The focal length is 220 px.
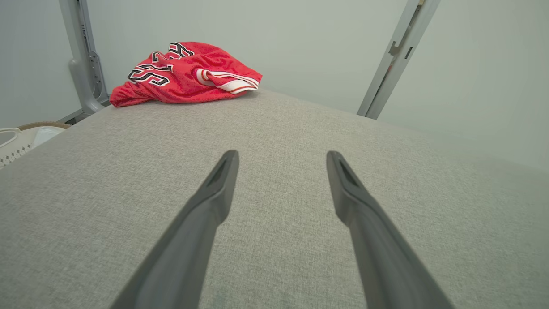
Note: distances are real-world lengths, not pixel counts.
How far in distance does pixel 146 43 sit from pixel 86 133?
61.5 cm

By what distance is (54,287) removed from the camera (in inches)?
5.77

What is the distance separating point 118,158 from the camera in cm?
23.6

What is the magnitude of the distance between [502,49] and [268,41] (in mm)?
690

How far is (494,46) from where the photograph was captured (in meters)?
0.577

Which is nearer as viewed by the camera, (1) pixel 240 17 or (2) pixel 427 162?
(2) pixel 427 162

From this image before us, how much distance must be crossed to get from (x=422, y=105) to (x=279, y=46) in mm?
514

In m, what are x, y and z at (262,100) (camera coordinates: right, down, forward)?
(-0.021, -0.103, 0.412)

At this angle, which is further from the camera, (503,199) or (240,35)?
(240,35)

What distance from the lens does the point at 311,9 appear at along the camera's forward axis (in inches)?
23.60

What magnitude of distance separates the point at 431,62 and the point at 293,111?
54.2cm

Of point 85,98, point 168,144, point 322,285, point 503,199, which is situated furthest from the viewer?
point 85,98

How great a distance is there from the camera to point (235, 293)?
0.540ft

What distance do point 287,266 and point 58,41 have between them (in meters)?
0.862

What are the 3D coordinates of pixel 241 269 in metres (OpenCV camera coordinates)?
(-0.026, 0.092, 0.177)

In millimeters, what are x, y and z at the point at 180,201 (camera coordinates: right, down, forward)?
(-89, 44, 209)

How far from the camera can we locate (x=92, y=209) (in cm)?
18.9

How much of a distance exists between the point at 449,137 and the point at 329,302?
84.9cm

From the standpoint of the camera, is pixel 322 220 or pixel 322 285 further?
pixel 322 220

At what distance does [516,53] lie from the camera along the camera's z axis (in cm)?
57.7

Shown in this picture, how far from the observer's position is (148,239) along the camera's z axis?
0.180 metres

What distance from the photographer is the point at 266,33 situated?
0.654m

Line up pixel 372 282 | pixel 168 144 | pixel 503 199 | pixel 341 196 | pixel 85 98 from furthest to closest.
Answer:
pixel 85 98 → pixel 503 199 → pixel 168 144 → pixel 341 196 → pixel 372 282
